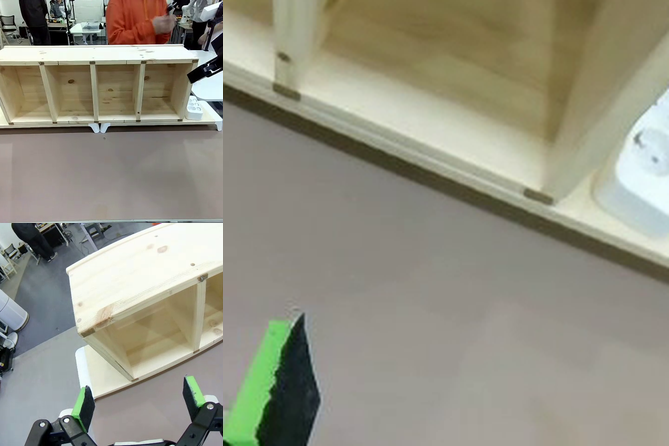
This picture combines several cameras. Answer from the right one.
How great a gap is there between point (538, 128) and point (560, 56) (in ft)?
0.218

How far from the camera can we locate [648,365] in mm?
534

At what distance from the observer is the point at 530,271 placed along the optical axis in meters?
0.542

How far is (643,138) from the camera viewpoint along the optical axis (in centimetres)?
49.8

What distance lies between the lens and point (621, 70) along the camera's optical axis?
0.380 metres

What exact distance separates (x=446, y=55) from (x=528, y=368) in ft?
0.771

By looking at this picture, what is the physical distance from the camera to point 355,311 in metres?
0.507

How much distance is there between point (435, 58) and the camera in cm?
50.6

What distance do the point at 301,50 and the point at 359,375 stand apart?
0.222m

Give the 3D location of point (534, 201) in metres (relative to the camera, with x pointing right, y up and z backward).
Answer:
(0.062, 0.014, -0.503)

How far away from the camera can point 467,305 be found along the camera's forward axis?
52.4 centimetres

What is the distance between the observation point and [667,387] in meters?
0.531

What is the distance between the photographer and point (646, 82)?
346 millimetres

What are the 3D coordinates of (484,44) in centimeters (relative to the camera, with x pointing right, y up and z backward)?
(2.8, 13.0, -51.8)

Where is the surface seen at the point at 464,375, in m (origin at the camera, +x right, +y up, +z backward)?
(0.013, -0.109, -0.506)

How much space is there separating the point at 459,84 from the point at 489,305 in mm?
162

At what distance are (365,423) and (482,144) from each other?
20.8 cm

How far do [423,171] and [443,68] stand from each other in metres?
0.086
